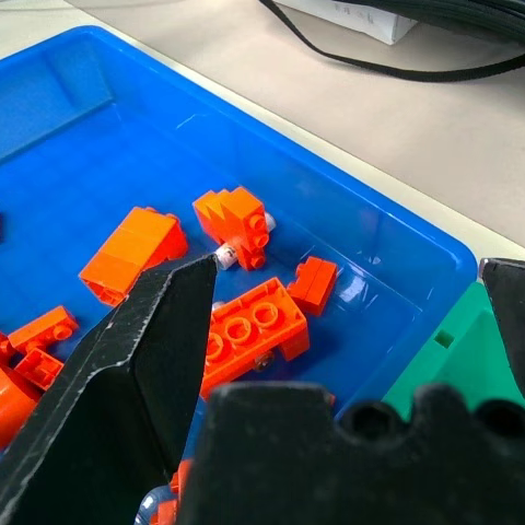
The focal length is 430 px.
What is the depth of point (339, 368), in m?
0.219
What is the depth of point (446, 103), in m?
0.363
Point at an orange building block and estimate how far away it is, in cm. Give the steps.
Pixel: (264, 319)
Edges: (226, 304), (258, 368)
Size in pixels = √((258 − 226)² + (368 − 304)²) = 72 px
Physical size ≈ 3.5 cm
Distance = focal length × physical size / size in pixels = 430 × 3.5 / 72 = 20.9 cm
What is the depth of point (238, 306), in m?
0.201
